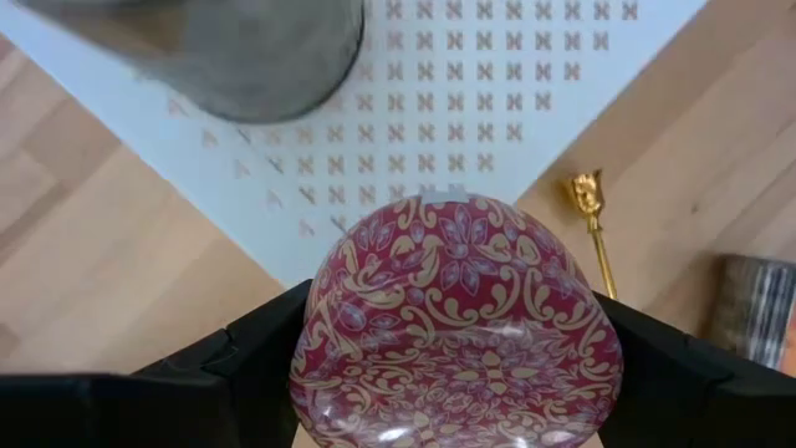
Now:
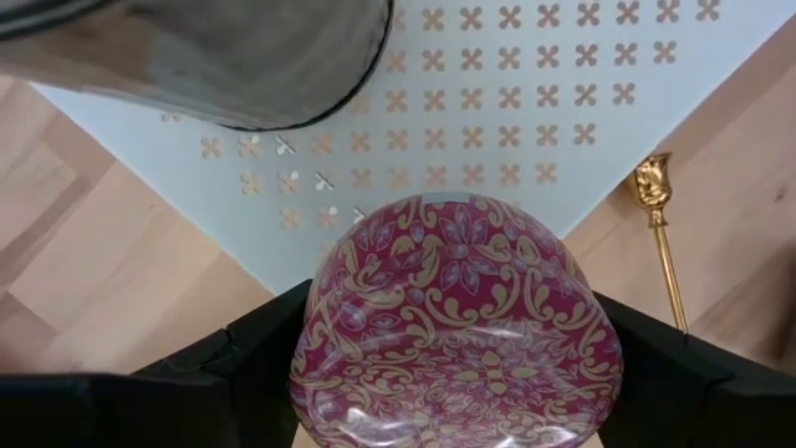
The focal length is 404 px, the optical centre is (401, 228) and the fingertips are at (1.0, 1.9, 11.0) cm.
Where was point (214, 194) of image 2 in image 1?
[210, 177]
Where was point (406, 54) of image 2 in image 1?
[373, 66]
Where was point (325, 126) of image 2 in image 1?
[306, 122]
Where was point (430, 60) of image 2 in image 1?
[393, 71]
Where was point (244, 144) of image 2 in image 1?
[238, 136]
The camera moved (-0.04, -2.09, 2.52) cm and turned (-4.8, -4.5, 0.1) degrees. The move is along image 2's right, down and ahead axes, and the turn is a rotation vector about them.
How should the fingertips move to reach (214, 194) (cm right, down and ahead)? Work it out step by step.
Same point in image 1: (210, 177)
Lens distortion: small
With the camera's turn undone = (210, 177) rotated by (4.8, 4.5, -0.1) degrees = (245, 145)
Shift in y = 145 − 194 = -49 px
Pixels from centre = 145 − 228 = -83 px
Depth = (focal length × move down − pixels from centre × move ahead) ÷ shift = (404 × (-2.09) − (-83) × 2.52) ÷ (-49) = (-844.36 − (-209.16)) ÷ (-49) = -635.2 ÷ (-49) = 13.0 cm
Right of the camera = (x − centre x) × depth ÷ focal length = (214 − 401) × 13.0 ÷ 404 = -6.0 cm
Down from the camera = (y − centre y) × depth ÷ focal length = (194 − 228) × 13.0 ÷ 404 = -1.1 cm
From the fingertips = (right, down, depth) − fingertips = (-6.0, -1.1, 13.0) − (1.0, 1.9, 11.0) = (-7.0, -3.0, 2.0) cm
Would closing now pinch that exact spot? no
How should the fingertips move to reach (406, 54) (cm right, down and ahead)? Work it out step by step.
Same point in image 1: (373, 66)
Lens distortion: small
With the camera's turn undone = (373, 66) rotated by (4.8, 4.5, -0.1) degrees = (404, 26)
Shift in y = 26 − 54 = -28 px
Pixels from centre = 26 − 228 = -202 px
Depth = (focal length × move down − pixels from centre × move ahead) ÷ shift = (404 × (-2.09) − (-202) × 2.52) ÷ (-28) = (-844.36 − (-509.04)) ÷ (-28) = -335.32 ÷ (-28) = 12.0 cm
Right of the camera = (x − centre x) × depth ÷ focal length = (406 − 401) × 12.0 ÷ 404 = 0.1 cm
Down from the camera = (y − centre y) × depth ÷ focal length = (54 − 228) × 12.0 ÷ 404 = -5.2 cm
From the fingertips = (right, down, depth) − fingertips = (0.1, -5.2, 12.0) − (1.0, 1.9, 11.0) = (-0.9, -7.1, 1.0) cm
Would closing now pinch that exact spot? no
